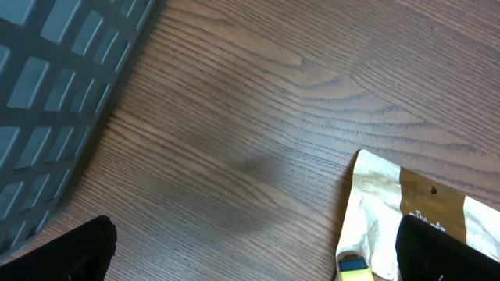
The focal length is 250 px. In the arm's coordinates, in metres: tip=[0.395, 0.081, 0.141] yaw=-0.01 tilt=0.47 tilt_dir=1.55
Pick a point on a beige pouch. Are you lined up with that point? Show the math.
Beige pouch: pixel (393, 193)
Where the gripper would land: (248, 179)
Offset right in the image ≈ 0.130 m
Offset up in the image ≈ -0.011 m
Image right, in the arm's axes = (cos(yaw), sin(yaw)) = (cos(-0.01), sin(-0.01)) = (1.000, -0.010)
Image up, in the arm's axes = (-sin(yaw), cos(yaw)) = (0.010, 1.000)
Move = offset right * image right + offset up * image up = 0.130 * (1.000, -0.010) + (-0.011) * (0.010, 1.000) = (0.130, -0.012) m
Target = tip + move = (0.395, 0.081) + (0.130, -0.012) = (0.525, 0.069) m
Length of the move = sqrt(0.130^2 + (-0.012)^2) = 0.131 m
Lined up (within 0.02 m)? 0.131 >= 0.02, so no
